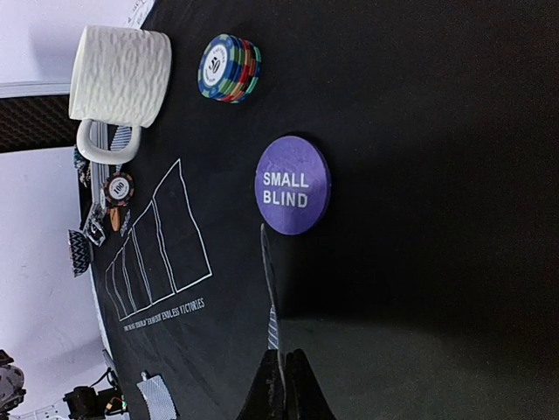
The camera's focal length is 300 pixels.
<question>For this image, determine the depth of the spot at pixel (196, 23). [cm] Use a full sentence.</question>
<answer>The z-distance from the camera to the spot at pixel (196, 23) is 20.9 cm.</answer>
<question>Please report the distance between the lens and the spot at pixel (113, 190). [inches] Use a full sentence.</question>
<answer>The depth of the spot at pixel (113, 190) is 12.3 in.</answer>
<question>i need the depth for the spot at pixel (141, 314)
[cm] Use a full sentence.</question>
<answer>The z-distance from the camera to the spot at pixel (141, 314) is 33.9 cm.</answer>
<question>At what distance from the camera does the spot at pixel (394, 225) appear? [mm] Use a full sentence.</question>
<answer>The spot at pixel (394, 225) has a depth from the camera of 107 mm.</answer>
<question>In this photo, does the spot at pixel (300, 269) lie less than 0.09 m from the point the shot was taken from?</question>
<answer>no</answer>
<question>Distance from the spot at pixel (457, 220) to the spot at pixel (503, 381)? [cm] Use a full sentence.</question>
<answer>A straight line from the spot at pixel (503, 381) to the spot at pixel (457, 220) would be 6.4 cm long.</answer>
